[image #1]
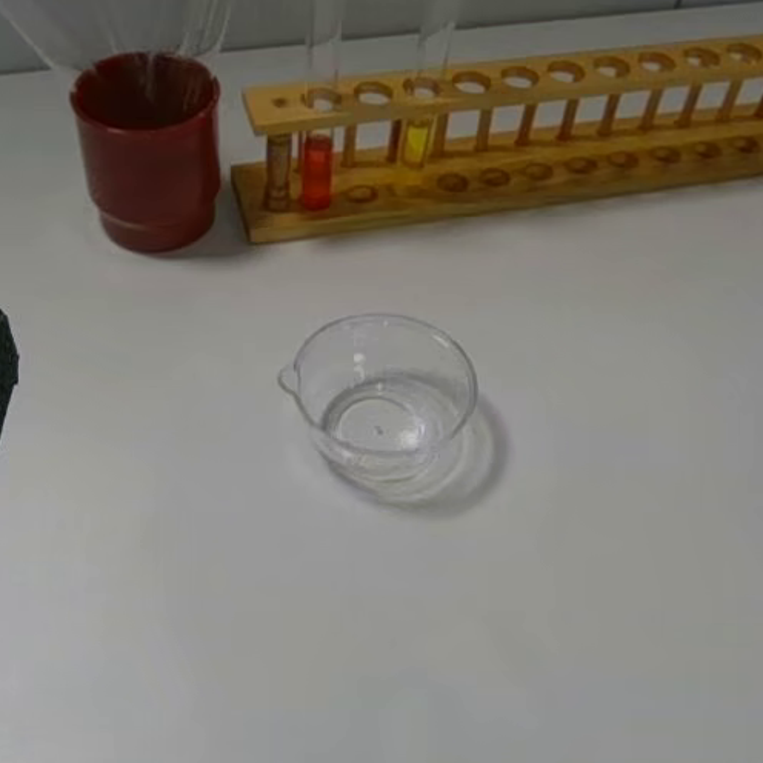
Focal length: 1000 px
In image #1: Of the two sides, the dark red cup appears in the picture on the left.
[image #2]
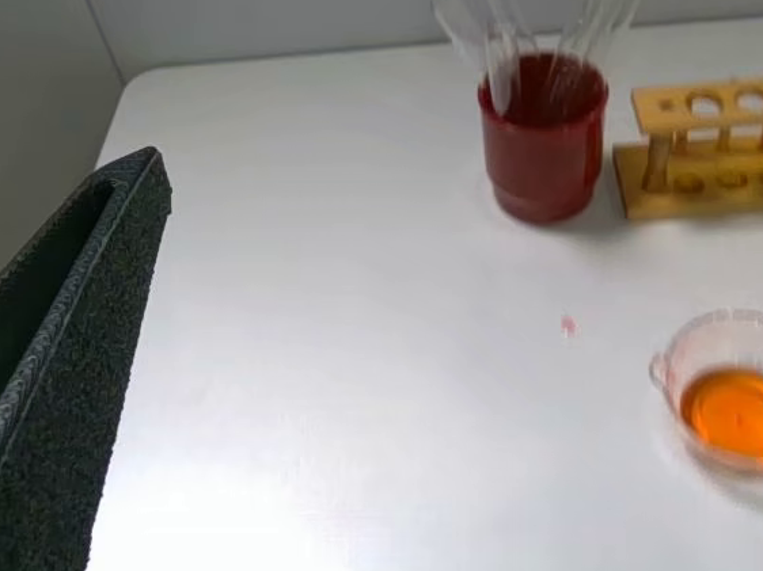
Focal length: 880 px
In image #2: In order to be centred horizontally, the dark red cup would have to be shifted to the left.
